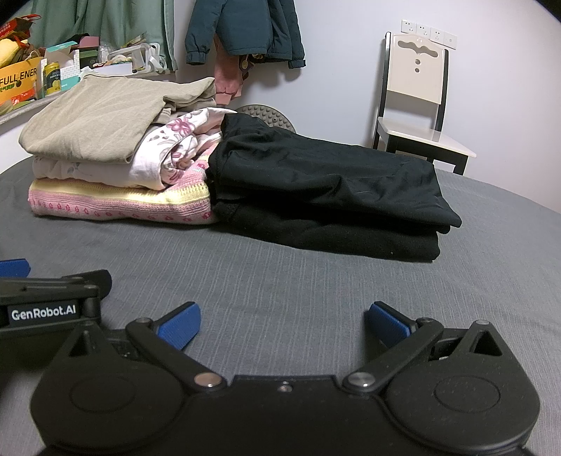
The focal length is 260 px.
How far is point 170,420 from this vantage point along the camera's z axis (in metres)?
0.04

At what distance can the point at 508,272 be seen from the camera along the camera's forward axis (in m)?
0.18

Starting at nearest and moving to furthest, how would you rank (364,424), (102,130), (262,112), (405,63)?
(364,424), (102,130), (405,63), (262,112)

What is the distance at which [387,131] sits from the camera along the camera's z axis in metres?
0.90

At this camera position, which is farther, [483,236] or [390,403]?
[483,236]

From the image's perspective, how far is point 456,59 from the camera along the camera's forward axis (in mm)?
952

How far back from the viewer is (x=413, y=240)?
177 mm

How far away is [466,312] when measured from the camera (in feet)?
0.48

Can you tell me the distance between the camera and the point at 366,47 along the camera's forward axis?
3.477ft

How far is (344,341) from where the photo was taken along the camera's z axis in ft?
0.44

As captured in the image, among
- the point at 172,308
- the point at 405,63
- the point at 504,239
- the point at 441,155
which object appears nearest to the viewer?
the point at 172,308

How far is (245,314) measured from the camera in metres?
0.14

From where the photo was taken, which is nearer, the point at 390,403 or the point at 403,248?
the point at 390,403

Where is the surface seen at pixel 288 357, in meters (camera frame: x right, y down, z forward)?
(0.002, 0.059, 0.125)

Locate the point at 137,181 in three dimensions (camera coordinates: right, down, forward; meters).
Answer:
(-0.115, -0.047, 0.180)

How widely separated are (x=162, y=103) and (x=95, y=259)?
0.14 m

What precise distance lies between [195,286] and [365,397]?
13.2 centimetres

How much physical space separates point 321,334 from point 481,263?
167 mm

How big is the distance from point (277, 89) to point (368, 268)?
1405 mm

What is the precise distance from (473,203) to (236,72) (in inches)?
46.65

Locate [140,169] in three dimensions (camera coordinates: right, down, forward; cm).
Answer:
(-10.9, -5.4, 17.2)

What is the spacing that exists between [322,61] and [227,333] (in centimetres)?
145.4
